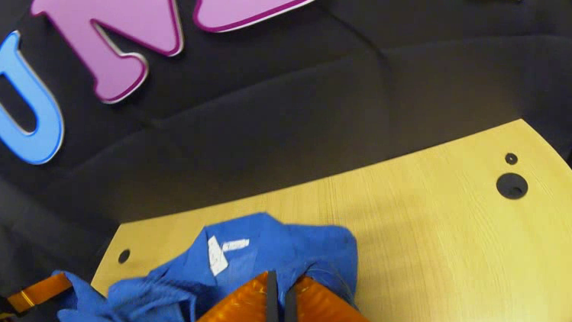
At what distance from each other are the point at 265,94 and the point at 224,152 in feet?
0.440

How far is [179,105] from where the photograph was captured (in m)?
0.302

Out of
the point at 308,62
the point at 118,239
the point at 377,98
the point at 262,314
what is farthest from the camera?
the point at 118,239

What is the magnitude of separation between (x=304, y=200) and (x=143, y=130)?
30.0cm

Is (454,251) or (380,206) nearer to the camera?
(454,251)

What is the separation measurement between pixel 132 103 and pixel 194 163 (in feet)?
0.521

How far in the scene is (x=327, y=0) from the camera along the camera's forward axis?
0.673ft

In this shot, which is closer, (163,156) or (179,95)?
(179,95)

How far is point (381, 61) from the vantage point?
265mm

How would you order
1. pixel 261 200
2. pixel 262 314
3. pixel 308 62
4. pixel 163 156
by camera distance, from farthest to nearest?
pixel 261 200 > pixel 163 156 > pixel 308 62 > pixel 262 314

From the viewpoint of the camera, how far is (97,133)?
0.323 metres

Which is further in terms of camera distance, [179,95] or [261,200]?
[261,200]

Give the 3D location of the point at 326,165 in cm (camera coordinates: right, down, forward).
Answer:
(7.0, 0.9, 41.7)

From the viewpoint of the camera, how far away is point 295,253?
32.3 cm

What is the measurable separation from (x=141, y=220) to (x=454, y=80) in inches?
30.78

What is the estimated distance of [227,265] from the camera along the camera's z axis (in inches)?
13.96

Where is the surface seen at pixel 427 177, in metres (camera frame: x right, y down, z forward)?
(0.230, 0.028, 0.348)

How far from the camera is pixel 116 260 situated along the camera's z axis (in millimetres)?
488

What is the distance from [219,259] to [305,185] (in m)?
0.217

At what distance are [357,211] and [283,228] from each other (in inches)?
4.69

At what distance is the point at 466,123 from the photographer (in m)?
0.344

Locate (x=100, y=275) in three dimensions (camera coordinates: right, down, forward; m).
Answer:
(-0.514, 0.362, 0.460)

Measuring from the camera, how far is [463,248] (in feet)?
0.749
